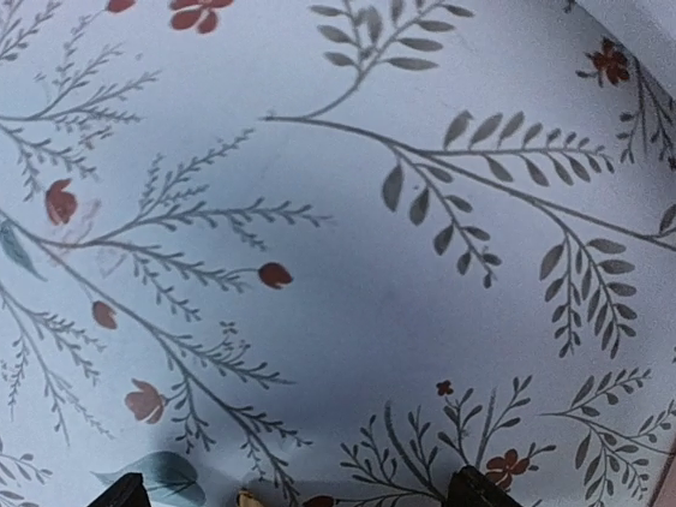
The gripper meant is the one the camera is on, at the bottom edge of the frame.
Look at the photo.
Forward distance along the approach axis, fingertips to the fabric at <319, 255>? around 21 millimeters
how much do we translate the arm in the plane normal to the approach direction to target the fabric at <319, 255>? 4 millimeters to the right, then 55 millimeters up
